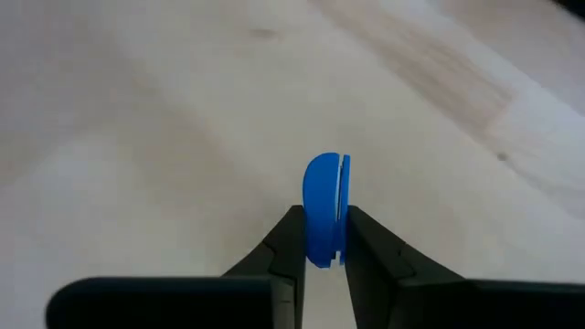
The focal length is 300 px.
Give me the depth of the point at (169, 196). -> about 0.152 metres
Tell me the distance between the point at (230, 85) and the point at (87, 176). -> about 0.091 metres
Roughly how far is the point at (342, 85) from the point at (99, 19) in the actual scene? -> about 0.149 metres
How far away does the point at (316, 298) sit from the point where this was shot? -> about 0.138 metres
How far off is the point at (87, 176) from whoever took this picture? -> about 0.157 metres
